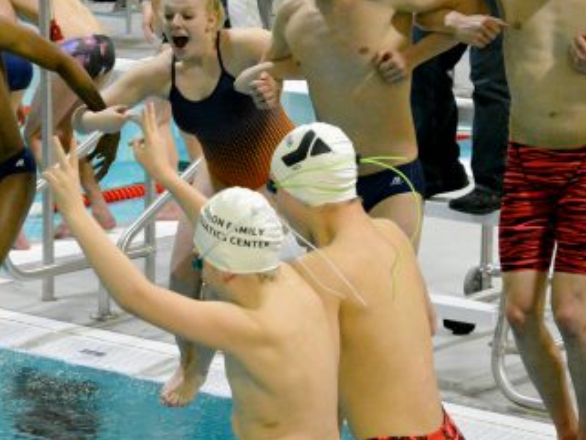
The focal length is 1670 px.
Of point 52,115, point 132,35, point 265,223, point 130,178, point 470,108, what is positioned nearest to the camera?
point 265,223

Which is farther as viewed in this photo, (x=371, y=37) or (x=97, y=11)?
(x=97, y=11)

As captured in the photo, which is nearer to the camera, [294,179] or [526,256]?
[294,179]

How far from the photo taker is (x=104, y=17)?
57.1 feet

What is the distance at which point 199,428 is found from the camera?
651 cm

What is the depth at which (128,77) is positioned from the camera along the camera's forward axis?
6062mm

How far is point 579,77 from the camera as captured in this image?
219 inches

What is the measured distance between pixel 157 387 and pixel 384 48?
1.89 metres

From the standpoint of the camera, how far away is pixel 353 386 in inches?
157

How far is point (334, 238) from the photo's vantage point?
4022 millimetres

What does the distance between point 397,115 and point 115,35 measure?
411 inches

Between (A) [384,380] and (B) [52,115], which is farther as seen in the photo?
(B) [52,115]

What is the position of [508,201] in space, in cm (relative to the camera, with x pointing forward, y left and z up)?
(574, -73, 6)

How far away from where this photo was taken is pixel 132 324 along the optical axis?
7718 mm

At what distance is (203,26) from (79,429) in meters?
1.71

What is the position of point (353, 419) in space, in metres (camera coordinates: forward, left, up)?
(4.04, -0.14, -0.48)

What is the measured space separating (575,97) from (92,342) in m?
2.71

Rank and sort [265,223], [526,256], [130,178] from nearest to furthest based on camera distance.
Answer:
[265,223] → [526,256] → [130,178]

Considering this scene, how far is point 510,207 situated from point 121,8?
11533 mm

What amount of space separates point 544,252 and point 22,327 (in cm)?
280

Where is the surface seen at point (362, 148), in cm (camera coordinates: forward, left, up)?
(586, -24, 25)

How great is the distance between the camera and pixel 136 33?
16154mm

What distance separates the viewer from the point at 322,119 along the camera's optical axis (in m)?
5.95
